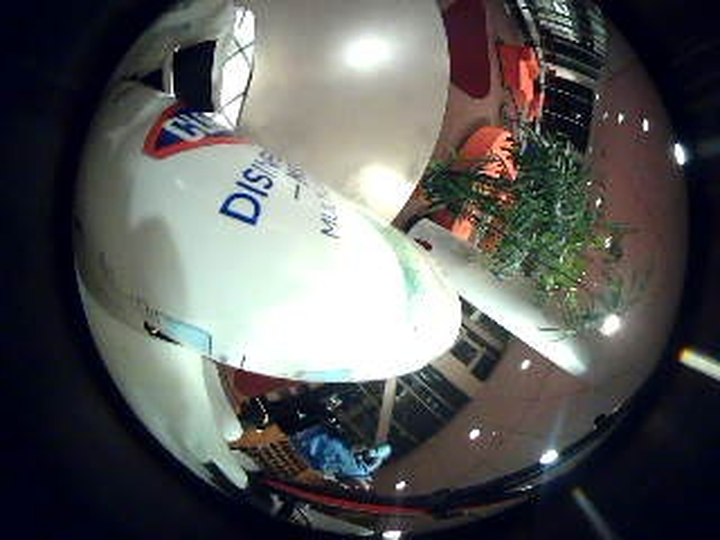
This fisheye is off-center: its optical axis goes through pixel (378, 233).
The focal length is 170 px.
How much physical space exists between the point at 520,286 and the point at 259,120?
5.247 feet

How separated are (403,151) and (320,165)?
20.5 cm

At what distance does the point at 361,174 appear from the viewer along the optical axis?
34.0 cm

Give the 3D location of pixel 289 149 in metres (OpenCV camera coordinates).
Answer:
(-0.149, -0.119, 0.232)

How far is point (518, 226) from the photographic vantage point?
28.28 inches

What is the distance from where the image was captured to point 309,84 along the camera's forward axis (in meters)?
0.200

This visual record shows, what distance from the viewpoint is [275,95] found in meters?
0.179

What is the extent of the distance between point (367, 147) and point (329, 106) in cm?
10.9

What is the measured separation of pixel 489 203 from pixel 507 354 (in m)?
3.868

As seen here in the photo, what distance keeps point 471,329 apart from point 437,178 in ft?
12.421

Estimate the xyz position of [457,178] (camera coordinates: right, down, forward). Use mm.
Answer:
(531, -331, 1134)

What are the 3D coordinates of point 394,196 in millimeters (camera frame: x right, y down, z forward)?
(29, -73, 432)

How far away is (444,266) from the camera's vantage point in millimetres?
1474

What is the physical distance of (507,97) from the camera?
2.456m

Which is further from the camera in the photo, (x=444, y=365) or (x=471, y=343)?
(x=471, y=343)

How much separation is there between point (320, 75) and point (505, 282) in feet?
5.061

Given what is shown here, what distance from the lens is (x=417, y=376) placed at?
207.2 cm

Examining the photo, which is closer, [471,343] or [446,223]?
[446,223]

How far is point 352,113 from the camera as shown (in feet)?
0.882

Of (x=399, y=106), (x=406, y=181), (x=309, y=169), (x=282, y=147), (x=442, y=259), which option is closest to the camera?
(x=282, y=147)

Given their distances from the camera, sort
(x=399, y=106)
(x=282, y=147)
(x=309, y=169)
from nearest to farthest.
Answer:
(x=282, y=147), (x=309, y=169), (x=399, y=106)

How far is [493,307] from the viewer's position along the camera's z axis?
1080 millimetres

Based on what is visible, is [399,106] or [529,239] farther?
[529,239]
